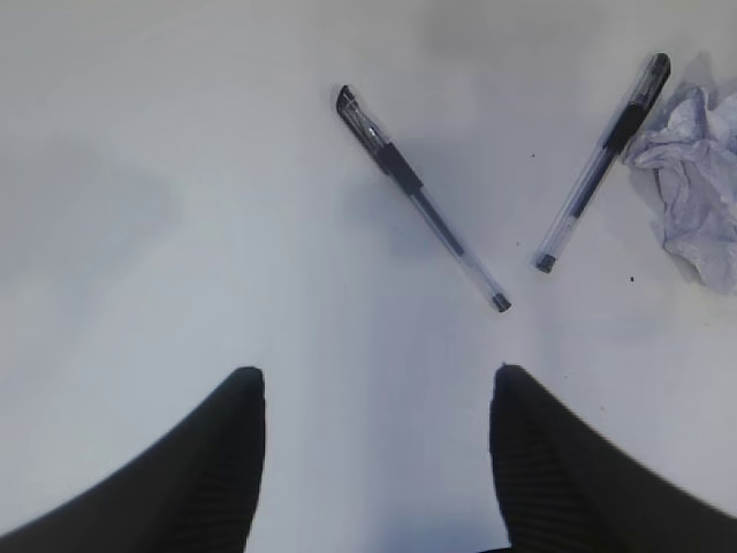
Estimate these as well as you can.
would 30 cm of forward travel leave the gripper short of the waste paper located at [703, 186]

No

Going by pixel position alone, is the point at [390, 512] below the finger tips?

Yes.

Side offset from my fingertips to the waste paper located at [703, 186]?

About 17.6 cm to the right, I think.

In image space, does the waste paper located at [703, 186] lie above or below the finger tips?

The waste paper located at [703, 186] appears above the finger tips in the image.

